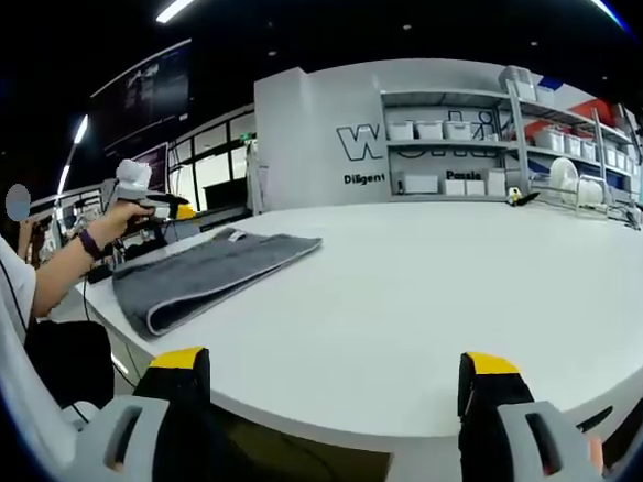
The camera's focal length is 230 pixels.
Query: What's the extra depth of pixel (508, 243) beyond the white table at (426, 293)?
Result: 11 centimeters
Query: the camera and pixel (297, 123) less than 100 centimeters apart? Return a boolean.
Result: false
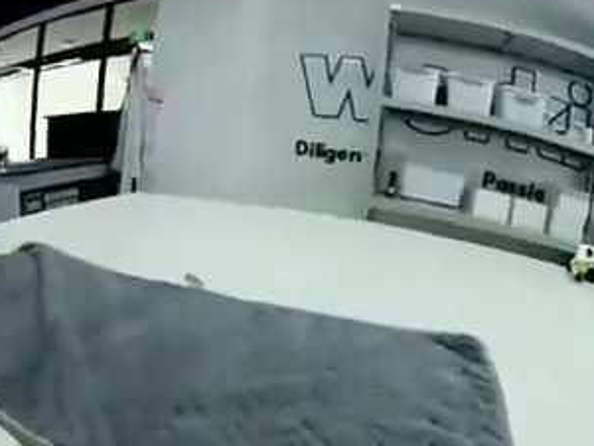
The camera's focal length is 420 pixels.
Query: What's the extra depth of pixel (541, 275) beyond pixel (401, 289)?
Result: 25 centimeters
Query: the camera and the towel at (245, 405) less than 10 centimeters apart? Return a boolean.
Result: false
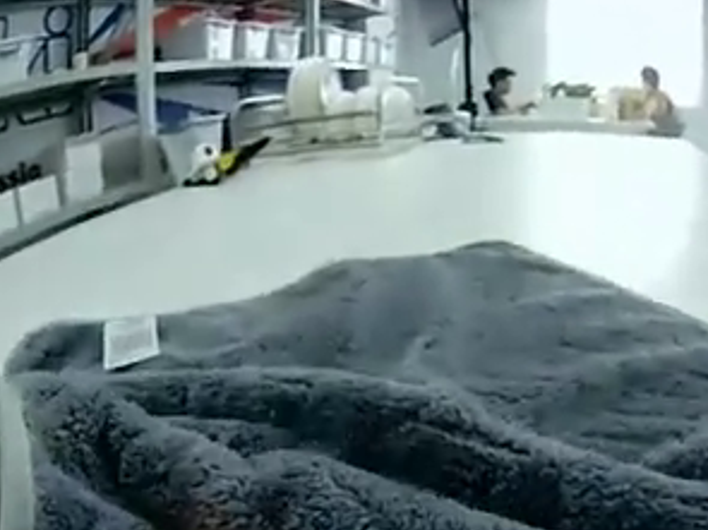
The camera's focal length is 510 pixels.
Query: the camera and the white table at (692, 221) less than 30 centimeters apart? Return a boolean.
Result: false
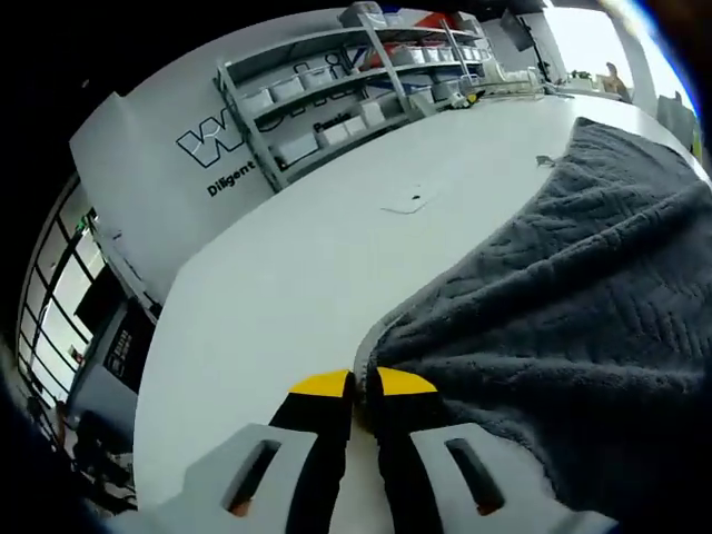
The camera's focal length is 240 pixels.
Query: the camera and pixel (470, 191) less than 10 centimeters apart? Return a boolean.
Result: false
